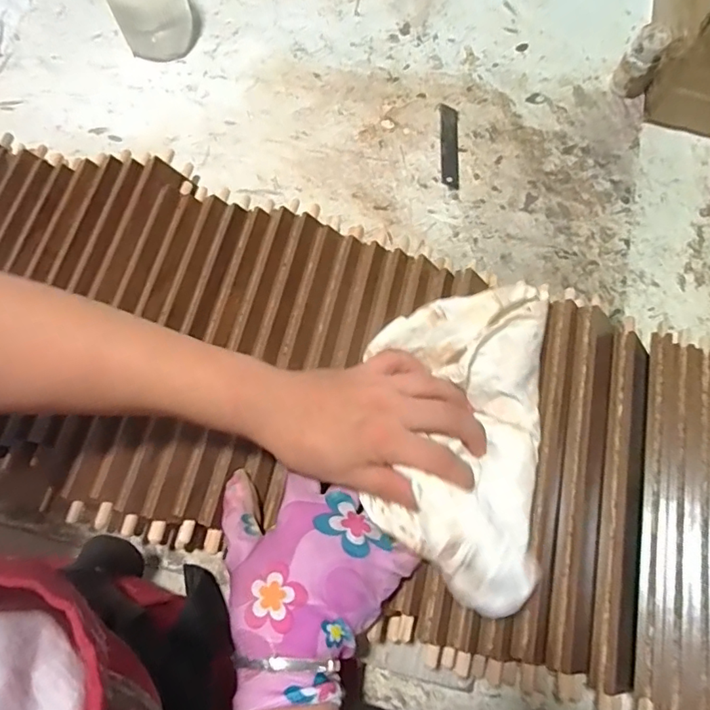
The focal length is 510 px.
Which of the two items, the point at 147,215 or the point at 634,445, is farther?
the point at 147,215

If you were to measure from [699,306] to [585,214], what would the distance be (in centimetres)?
13.4

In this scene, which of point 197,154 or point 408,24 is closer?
point 197,154

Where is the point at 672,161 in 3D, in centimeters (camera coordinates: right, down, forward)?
(32.6, -19.9, 52.6)

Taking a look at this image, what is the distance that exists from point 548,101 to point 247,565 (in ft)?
1.710

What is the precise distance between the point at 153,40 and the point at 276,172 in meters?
0.209

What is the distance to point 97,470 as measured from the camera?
37.1cm

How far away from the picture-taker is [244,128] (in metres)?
0.525

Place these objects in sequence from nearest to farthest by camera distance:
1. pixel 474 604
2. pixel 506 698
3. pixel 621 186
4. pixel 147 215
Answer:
1. pixel 474 604
2. pixel 506 698
3. pixel 147 215
4. pixel 621 186

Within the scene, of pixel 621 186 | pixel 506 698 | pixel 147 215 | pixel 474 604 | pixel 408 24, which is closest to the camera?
pixel 474 604

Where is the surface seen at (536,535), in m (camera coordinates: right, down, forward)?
(0.126, 0.125, 0.355)

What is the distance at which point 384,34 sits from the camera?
0.561 metres

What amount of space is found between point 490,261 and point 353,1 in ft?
1.156

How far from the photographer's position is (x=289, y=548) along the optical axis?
12.50 inches

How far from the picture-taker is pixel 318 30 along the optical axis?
56.3cm

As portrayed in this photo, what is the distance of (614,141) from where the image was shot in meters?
0.512

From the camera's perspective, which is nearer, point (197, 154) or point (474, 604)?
point (474, 604)

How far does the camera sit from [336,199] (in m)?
0.493

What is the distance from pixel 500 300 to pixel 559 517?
0.519 feet

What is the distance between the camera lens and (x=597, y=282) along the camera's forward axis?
0.462 meters

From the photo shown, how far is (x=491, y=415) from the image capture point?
0.357 meters

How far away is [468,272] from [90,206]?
1.069 ft

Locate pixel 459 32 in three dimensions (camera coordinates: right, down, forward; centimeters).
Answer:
(11.5, -35.5, 56.2)
